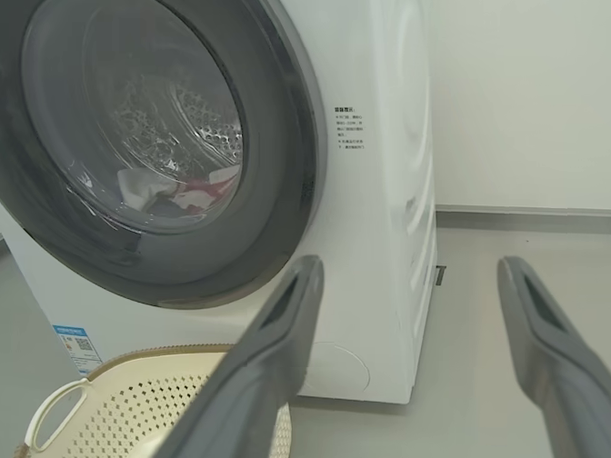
How far is the surface at 151,359 to the surface at 474,430 in m?
0.451

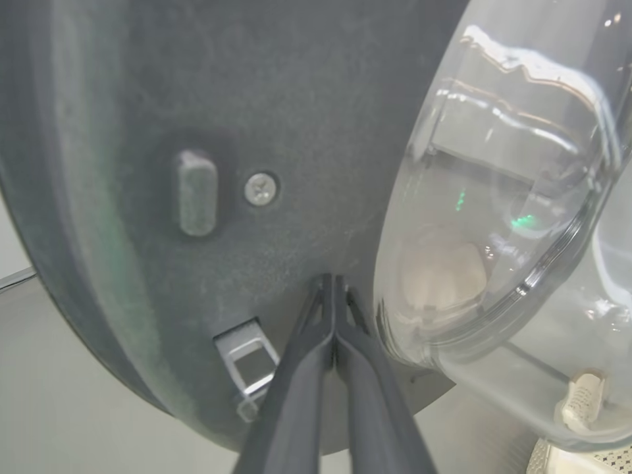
How far is the surface at 465,437 to the surface at 517,455 in m?
0.072

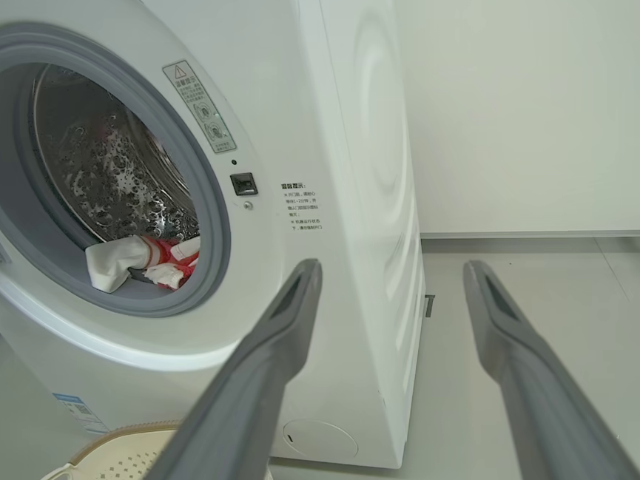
How far is the surface at 158,182 to the clothes at 142,261 in m?
0.175

